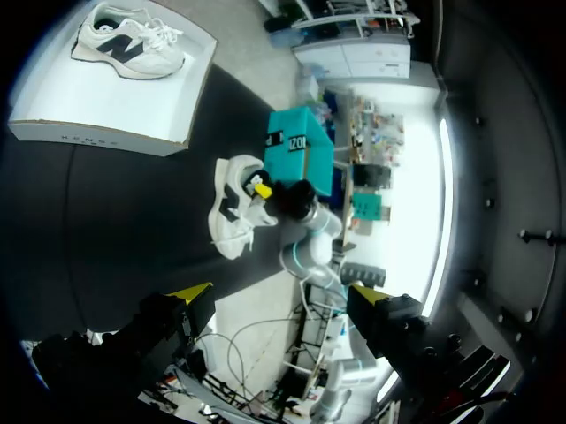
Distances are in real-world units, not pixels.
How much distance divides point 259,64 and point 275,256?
81.96 inches

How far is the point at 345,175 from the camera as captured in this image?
9.302ft

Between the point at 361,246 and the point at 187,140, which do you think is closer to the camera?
the point at 187,140

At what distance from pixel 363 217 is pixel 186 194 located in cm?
277.4

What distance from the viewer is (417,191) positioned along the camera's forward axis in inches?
102.99

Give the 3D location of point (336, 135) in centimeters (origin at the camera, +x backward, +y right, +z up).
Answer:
(-304.0, 95.6, 145.3)

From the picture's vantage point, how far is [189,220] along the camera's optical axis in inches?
16.41

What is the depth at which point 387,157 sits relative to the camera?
2.825m

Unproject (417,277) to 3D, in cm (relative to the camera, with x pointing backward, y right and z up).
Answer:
(-253.3, 237.0, -108.4)

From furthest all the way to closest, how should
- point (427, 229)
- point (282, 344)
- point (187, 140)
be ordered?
point (282, 344) > point (427, 229) > point (187, 140)

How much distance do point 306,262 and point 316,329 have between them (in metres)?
3.612

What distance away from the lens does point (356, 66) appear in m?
2.170

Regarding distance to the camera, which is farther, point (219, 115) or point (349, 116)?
point (349, 116)

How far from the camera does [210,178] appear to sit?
1.512ft

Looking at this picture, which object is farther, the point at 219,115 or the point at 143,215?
the point at 219,115

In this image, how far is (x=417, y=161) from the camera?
103.08 inches

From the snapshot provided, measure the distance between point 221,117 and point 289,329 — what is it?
3578 millimetres

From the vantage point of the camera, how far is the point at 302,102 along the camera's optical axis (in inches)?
103.36

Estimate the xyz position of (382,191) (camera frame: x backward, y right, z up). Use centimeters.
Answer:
(-281.2, 166.9, 42.3)

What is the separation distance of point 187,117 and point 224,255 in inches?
15.65

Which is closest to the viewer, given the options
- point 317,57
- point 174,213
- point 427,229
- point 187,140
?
point 187,140

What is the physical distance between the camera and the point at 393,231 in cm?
276.2

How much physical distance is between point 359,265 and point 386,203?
3.684 ft
